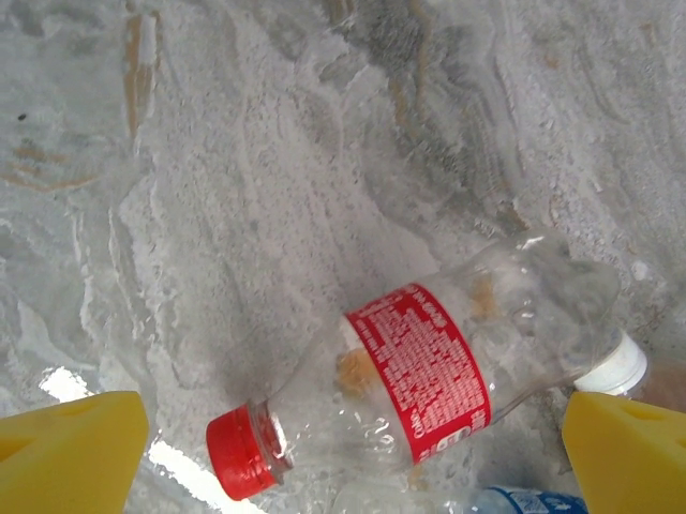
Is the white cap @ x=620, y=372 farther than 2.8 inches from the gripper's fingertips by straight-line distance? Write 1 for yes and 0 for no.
1
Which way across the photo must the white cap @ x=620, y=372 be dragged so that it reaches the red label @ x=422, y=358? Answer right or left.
left
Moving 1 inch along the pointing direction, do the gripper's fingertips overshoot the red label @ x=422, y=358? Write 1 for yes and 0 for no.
0
